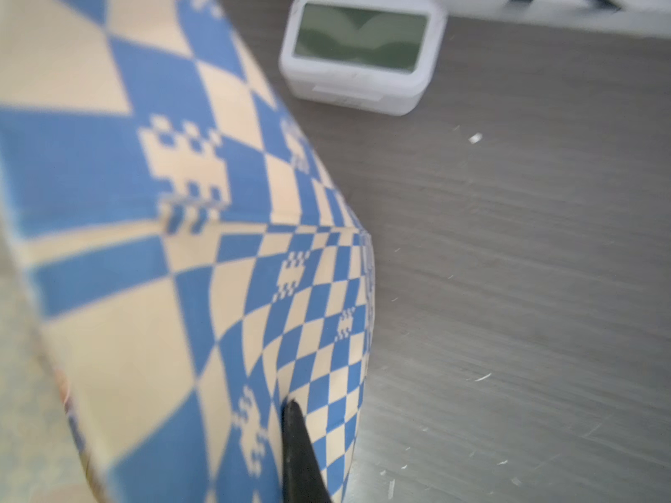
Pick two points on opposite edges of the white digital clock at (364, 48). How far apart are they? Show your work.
True size ≈ 13.5 cm
Opposite edges: (285, 34), (435, 61)
Size in the image = sqrt((435 - 285)^2 + (61 - 34)^2) = 152 px
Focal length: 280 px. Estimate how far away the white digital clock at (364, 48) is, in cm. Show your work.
Depth = focal length * true size / size in the image = 280 * 13.5 / 152 = 24.9 cm
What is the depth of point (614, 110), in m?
0.247
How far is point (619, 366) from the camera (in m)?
0.240
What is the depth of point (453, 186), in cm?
27.3
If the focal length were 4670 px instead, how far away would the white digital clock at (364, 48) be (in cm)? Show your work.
Depth = focal length * true size / size in the image = 4670 * 13.5 / 152 = 414.8 cm
